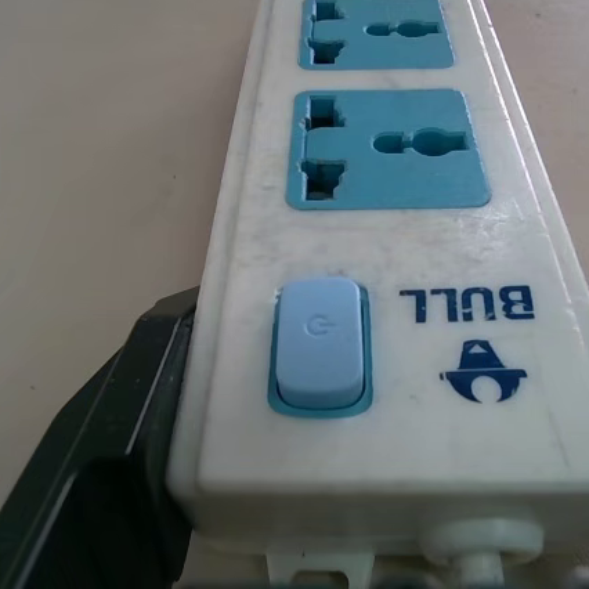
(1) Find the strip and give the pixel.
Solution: (404, 271)
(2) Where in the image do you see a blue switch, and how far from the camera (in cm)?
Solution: (318, 344), 6.7 centimeters
